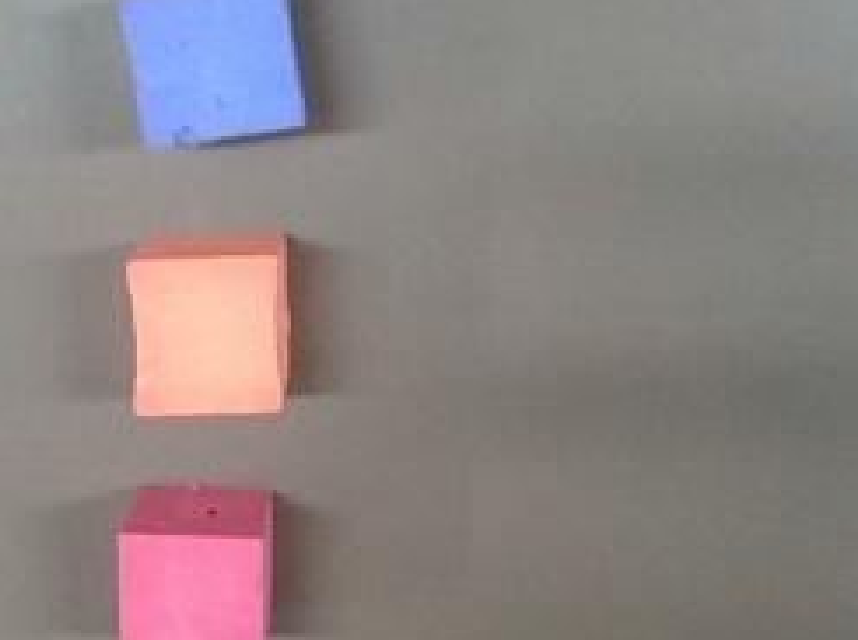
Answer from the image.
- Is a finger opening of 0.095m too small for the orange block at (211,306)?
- nope
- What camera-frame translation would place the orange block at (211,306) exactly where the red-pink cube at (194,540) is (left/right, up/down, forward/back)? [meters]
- left 0.008m, down 0.095m and forward 0.023m
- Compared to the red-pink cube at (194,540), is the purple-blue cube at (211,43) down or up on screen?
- up
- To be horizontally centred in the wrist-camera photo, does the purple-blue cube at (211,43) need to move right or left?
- right
